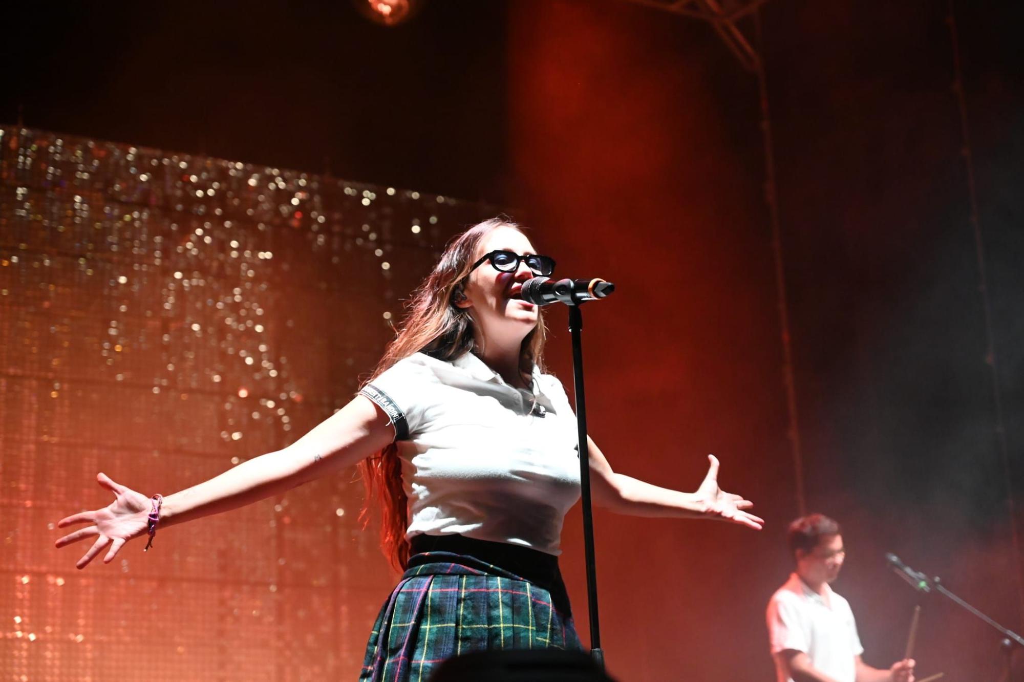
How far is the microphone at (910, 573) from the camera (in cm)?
449.6
